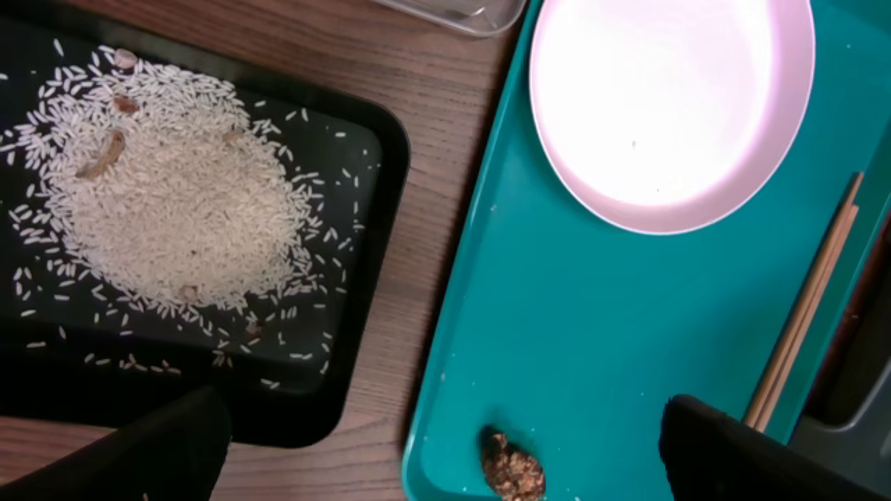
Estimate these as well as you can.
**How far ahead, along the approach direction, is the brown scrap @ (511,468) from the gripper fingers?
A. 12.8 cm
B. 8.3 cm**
A.

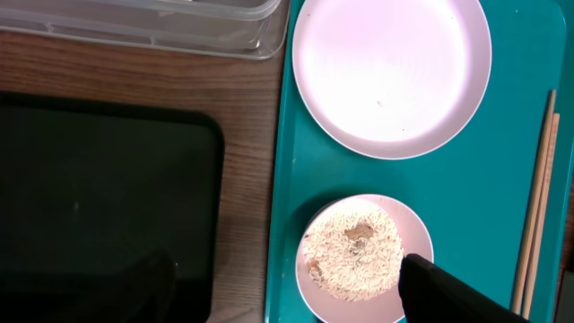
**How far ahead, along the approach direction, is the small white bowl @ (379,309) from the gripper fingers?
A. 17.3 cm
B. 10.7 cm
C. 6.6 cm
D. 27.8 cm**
B.

